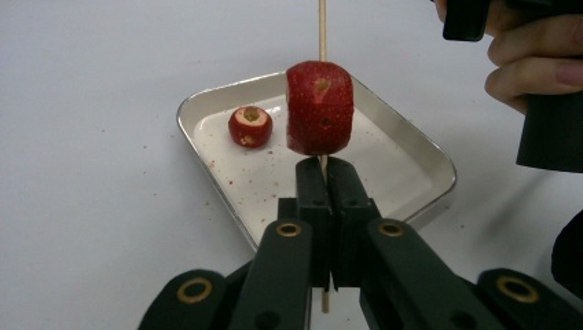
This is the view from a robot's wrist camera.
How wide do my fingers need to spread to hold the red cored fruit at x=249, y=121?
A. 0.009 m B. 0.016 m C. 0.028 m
C
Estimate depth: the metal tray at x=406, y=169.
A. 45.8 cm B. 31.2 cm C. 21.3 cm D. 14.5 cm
C
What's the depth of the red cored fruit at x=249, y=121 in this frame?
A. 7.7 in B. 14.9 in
A
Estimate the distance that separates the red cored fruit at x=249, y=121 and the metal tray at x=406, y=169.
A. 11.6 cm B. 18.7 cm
A
